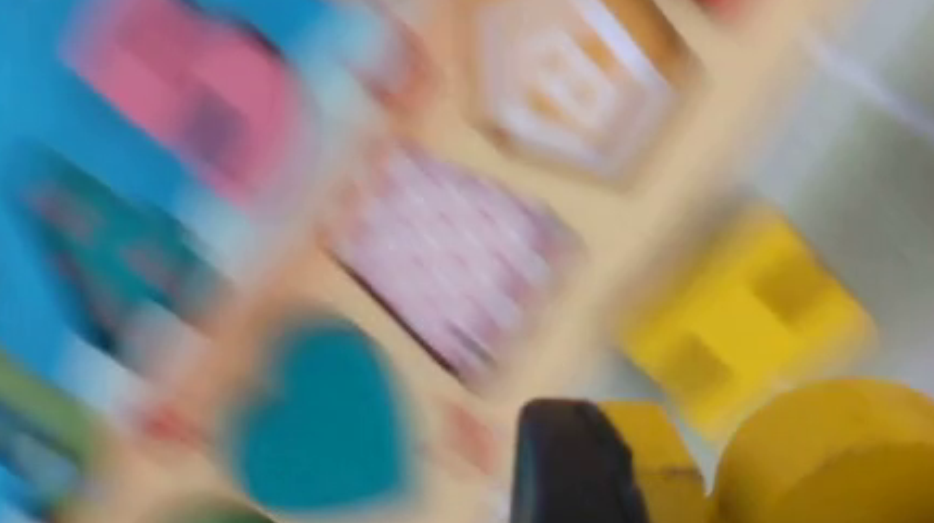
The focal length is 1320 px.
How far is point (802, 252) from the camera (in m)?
0.22
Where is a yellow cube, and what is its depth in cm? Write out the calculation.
Pixel: (756, 320)
Edge pixels: (672, 399), (822, 263)
Apparent span = sqrt((822 - 672)^2 + (399 - 263)^2) = 202 px
True span ≈ 3.3 cm
Distance from the camera = focal length * true span / apparent span = 1320 * 3.3 / 202 = 21.6 cm
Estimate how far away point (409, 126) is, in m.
0.24
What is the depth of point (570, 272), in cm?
23.9
